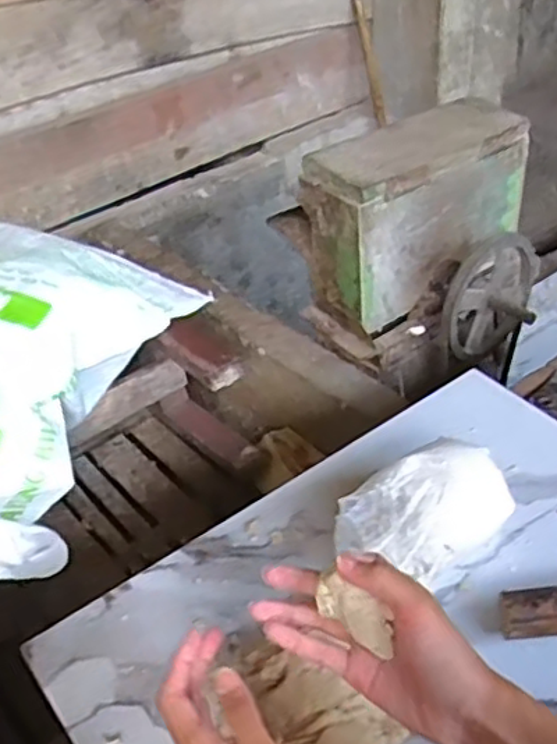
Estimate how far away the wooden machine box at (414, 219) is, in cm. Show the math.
Opposite edges: (378, 128), (378, 336)
Physical span: about 31.5 cm
Span in pixels = 336 - 128 = 208 px
Focal length: about 780 px
Depth = focal length * physical span / span in pixels = 780 * 31.5 / 208 = 118.1 cm
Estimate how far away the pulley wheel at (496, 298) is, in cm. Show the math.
Opposite edges: (486, 241), (485, 358)
Physical span: about 17.3 cm
Span in pixels = sqrt((486 - 485)^2 + (358 - 241)^2) = 117 px
Depth = focal length * physical span / span in pixels = 780 * 17.3 / 117 = 115.3 cm
